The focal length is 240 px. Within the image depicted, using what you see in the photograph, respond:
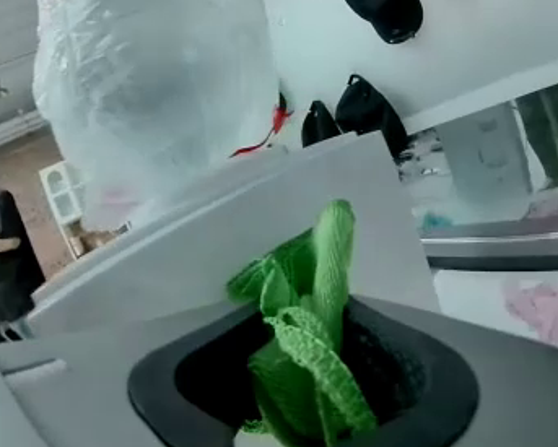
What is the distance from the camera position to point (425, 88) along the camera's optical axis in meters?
0.458

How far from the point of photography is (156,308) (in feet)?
0.357

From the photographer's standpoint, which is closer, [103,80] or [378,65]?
[103,80]

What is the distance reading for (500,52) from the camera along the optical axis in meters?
0.292

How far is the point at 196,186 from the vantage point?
0.604 feet

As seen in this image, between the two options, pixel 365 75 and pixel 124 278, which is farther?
pixel 365 75

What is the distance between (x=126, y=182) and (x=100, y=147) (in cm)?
3.9

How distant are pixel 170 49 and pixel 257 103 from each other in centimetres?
9.0

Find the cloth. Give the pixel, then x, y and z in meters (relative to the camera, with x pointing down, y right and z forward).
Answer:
(309, 340), at (0.040, 0.010, 0.081)

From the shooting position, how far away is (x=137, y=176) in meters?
0.190

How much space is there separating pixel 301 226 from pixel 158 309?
89mm

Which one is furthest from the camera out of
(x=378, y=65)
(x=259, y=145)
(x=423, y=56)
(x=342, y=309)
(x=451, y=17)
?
(x=378, y=65)

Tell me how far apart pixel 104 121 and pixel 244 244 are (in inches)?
5.39

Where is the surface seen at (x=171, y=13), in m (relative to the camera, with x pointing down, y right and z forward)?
(-0.149, -0.085, 0.135)

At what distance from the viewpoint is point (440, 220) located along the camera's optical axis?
2.380 feet

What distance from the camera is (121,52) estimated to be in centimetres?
12.5

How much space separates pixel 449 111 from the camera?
445 mm

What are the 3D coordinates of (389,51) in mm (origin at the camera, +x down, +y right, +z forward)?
(-415, 268, 468)
